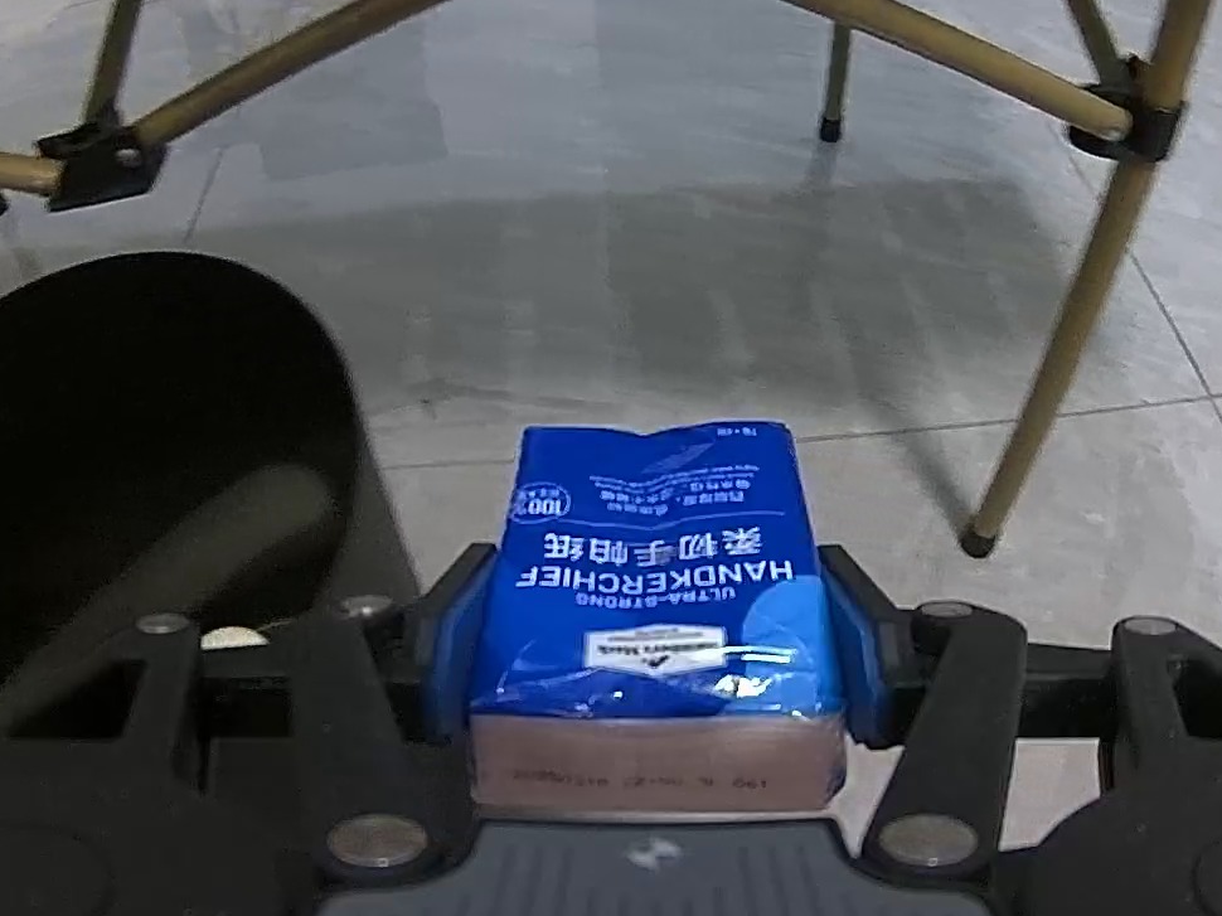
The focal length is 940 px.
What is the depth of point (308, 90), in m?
0.884
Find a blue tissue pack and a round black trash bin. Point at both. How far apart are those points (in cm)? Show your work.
Blue tissue pack: at (658, 581), depth ≈ 12.4 cm
Round black trash bin: at (140, 434), depth ≈ 36.4 cm
Difference in the image plane ≈ 22.7 cm
Depth difference = 36.4 − 12.4 = 24.0 cm
Distance = √(difference in the image plane² + depth difference²) = √(22.7² + 24.0²) = 33.0 cm
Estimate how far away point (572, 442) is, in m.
0.154
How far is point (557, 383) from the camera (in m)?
0.634
